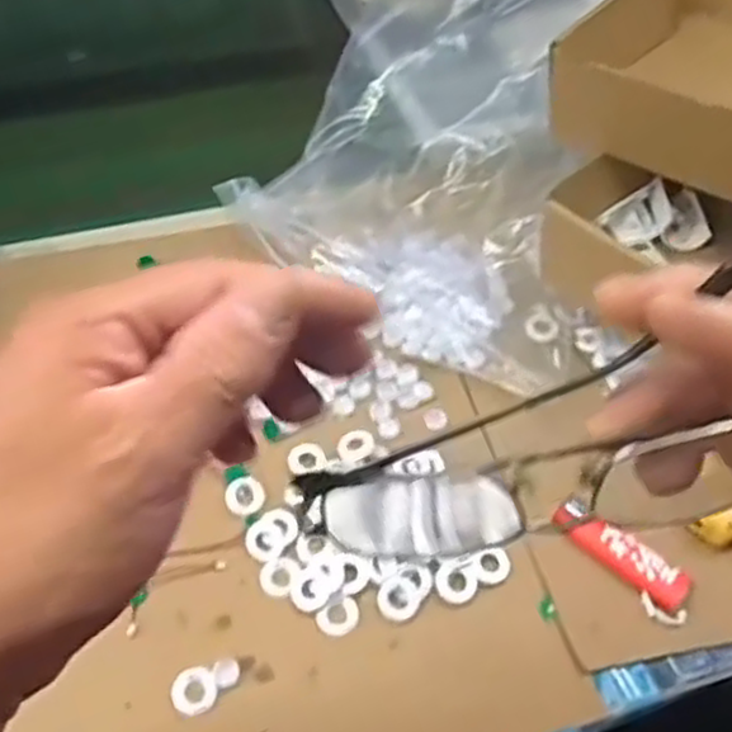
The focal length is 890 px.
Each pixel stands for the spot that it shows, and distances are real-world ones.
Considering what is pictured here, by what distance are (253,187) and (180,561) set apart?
10.95 inches

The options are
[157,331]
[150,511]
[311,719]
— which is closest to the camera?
[150,511]

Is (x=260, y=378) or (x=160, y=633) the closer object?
(x=260, y=378)

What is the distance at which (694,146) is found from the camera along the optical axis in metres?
0.561

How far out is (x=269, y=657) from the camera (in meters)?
0.494

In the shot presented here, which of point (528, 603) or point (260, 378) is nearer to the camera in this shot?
point (260, 378)

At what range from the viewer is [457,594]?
20.30 inches

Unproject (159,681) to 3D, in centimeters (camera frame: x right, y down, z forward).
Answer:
(-11.0, 16.7, 48.3)

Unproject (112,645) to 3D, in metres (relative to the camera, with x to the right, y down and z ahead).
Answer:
(-0.137, 0.150, 0.488)

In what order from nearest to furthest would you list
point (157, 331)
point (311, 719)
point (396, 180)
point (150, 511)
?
point (150, 511) → point (157, 331) → point (311, 719) → point (396, 180)

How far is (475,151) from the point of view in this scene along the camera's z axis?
70.0 centimetres

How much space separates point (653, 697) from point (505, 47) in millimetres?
549

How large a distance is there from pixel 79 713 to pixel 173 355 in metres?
0.323

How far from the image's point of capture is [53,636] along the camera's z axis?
0.686ft

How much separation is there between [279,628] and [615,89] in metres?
0.391

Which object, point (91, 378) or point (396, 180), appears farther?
point (396, 180)

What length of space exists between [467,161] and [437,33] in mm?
121

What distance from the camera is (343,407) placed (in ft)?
1.944

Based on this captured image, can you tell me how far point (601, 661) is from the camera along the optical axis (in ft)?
1.650

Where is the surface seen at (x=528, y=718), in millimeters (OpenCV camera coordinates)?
(84, 184, 485)

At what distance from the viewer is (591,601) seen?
1.707ft

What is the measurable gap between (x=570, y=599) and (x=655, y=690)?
0.061 meters

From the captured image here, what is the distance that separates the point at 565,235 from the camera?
579 millimetres
